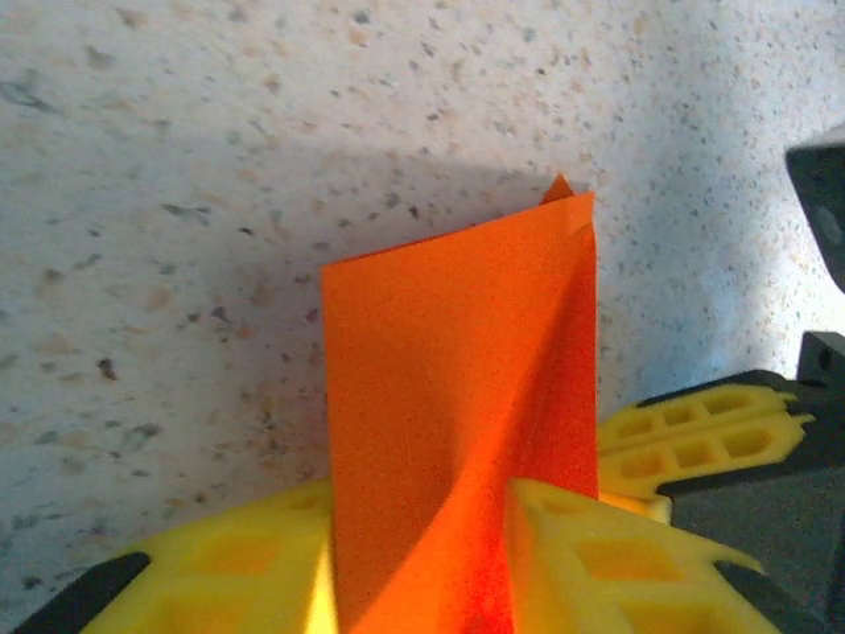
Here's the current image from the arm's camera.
Tell me the horizontal and vertical moves to align the end effector with the orange paper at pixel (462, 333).
(a) right: 0.6 centimetres and up: 2.5 centimetres (b) right: 0.6 centimetres and down: 2.5 centimetres
a
Where along the depth axis is the orange paper, counting from the camera?
(a) 9.8 centimetres (b) 21.0 centimetres (c) 45.0 centimetres
a
